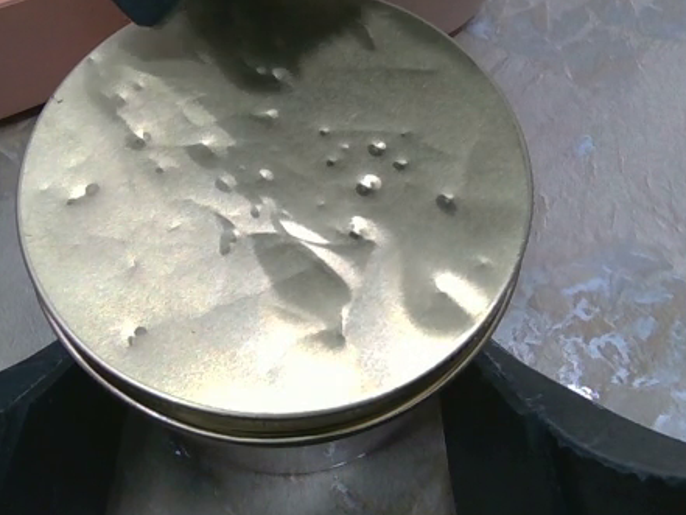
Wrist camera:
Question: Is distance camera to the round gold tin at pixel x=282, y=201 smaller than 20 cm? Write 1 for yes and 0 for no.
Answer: 1

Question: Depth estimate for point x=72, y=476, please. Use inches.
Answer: ~4.1 in

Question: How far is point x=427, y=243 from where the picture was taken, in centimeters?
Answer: ~9.0 cm

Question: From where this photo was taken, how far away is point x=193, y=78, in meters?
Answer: ~0.099 m

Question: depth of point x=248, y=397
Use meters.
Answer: ~0.078 m

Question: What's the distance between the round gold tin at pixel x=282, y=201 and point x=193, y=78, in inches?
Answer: ~1.1 in

